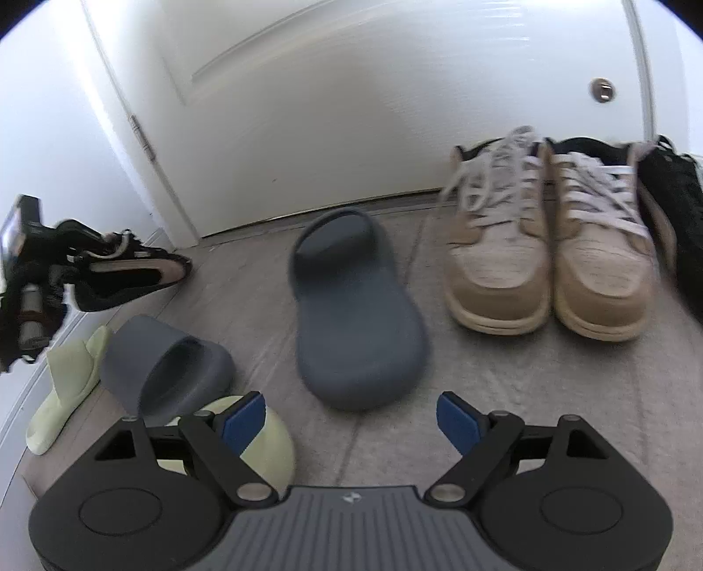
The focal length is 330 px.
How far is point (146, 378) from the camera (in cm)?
24.3
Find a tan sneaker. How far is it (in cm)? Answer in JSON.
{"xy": [496, 260], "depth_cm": 21.9}
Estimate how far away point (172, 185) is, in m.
0.52
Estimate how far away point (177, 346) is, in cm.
27.8
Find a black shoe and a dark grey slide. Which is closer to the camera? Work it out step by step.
Black shoe: pixel (135, 270), depth: about 35.5 cm
Dark grey slide: pixel (362, 337), depth: about 23.2 cm
Depths: 23.2 < 35.5
Closer: dark grey slide
